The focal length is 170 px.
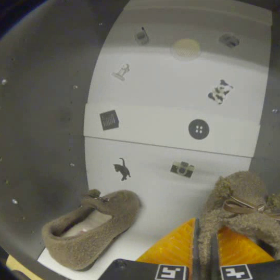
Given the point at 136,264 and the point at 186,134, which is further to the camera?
the point at 186,134

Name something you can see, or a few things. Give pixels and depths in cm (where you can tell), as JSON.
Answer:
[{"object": "round button", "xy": [198, 129], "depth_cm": 29.5}, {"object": "cat", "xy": [122, 169], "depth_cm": 34.8}, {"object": "shoe cabinet", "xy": [20, 136]}]

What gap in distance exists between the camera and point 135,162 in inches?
13.32

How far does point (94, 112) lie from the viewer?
34.0 cm

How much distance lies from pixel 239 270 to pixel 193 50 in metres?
0.36

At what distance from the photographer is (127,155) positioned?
0.34 metres

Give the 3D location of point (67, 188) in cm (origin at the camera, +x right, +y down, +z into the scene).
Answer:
(-15.3, 9.9, 29.6)

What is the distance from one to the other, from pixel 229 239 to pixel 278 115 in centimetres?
22.9

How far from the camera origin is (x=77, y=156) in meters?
0.33

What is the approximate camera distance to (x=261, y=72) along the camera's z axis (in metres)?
0.24

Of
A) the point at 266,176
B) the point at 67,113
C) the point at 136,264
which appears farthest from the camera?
the point at 67,113

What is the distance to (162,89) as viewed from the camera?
0.30m

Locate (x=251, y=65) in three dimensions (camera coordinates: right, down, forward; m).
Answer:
(0.195, -0.176, 0.243)

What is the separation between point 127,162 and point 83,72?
22.6 cm

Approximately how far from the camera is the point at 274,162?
7.47 inches

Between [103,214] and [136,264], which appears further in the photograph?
[103,214]

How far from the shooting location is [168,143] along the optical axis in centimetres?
31.4

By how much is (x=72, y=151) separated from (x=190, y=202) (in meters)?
0.27
